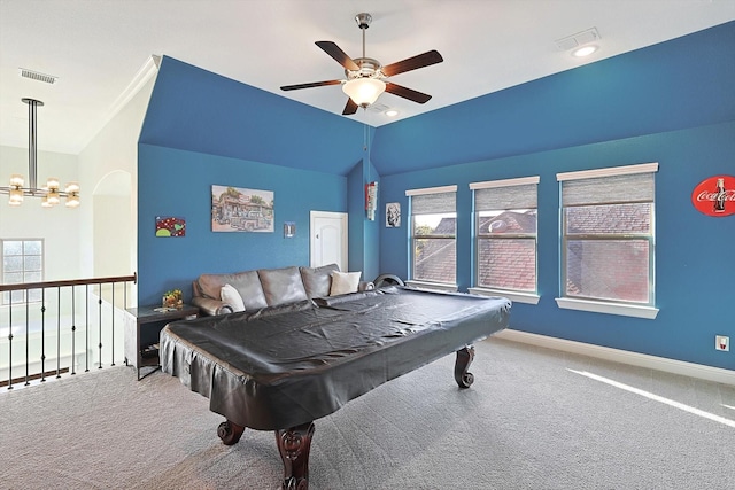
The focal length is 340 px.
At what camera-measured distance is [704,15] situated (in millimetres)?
2654

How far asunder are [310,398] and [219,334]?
875 millimetres

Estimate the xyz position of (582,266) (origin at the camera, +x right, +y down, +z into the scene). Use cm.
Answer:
(267, 27, 426)

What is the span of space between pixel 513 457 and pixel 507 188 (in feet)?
11.7

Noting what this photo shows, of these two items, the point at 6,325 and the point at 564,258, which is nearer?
the point at 564,258

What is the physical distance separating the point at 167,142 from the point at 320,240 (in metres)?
2.65

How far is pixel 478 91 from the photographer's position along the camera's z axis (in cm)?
405

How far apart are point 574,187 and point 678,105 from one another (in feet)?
3.97

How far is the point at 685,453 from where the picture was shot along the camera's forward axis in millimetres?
2248

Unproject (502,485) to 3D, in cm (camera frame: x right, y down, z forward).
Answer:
(77, 138, 196)

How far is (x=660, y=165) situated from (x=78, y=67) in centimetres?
607

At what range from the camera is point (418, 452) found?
7.43 ft

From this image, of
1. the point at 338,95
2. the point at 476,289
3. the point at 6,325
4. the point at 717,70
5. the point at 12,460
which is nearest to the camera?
the point at 12,460

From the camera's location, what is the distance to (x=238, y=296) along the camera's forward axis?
13.4 feet

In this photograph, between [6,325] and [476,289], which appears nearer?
[476,289]

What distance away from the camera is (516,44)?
120 inches

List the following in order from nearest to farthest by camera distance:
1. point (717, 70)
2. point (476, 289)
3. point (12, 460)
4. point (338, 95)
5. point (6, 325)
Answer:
1. point (12, 460)
2. point (717, 70)
3. point (338, 95)
4. point (476, 289)
5. point (6, 325)

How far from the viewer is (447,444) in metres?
2.35

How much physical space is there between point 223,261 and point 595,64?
15.9 feet

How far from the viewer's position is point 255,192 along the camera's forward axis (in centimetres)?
501

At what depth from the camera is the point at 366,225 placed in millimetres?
6152

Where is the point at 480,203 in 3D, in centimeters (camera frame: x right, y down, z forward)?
(169, -62, 514)

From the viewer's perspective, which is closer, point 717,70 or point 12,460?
point 12,460
